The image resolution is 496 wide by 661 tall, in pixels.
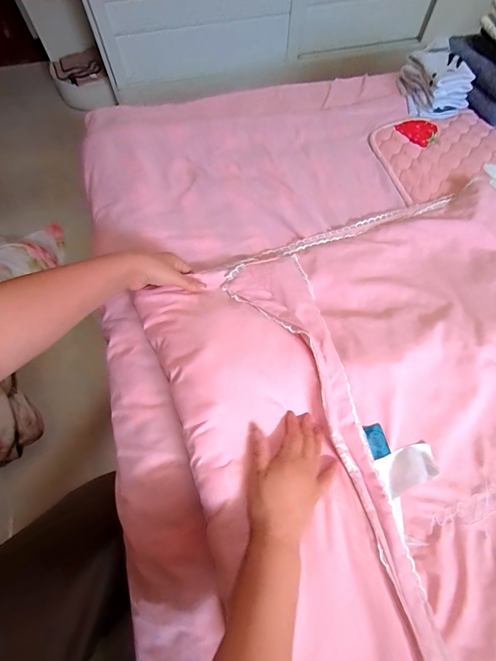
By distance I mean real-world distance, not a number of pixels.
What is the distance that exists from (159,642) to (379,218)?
0.74 metres

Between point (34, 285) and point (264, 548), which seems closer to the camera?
point (264, 548)

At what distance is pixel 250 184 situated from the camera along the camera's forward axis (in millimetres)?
652

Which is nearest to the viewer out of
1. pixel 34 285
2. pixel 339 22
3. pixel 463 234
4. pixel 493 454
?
pixel 34 285

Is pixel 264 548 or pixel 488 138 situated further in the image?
pixel 488 138

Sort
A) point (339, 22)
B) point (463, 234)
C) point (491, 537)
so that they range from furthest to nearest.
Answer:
point (339, 22) > point (463, 234) > point (491, 537)

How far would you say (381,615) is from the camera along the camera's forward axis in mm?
342

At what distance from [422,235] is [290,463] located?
504mm

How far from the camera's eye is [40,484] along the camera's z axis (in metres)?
1.00

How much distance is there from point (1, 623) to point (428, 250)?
83.2 cm

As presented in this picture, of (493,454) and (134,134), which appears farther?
(134,134)

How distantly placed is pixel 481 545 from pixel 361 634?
0.624 feet

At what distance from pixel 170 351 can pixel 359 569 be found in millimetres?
348

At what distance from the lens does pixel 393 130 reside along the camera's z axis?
72.4cm

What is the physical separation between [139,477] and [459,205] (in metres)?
0.75

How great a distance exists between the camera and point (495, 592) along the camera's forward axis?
0.37 metres

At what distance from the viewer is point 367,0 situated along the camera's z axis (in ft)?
4.40

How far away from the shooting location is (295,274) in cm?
53.5

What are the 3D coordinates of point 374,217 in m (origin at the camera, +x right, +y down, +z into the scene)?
(0.252, -0.225, 0.625)

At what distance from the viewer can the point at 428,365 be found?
469 mm

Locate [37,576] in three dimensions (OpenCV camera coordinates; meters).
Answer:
(-0.271, 0.316, 0.403)

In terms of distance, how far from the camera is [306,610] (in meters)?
0.34

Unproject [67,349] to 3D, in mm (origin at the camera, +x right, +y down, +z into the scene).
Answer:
(-633, 68, 1101)
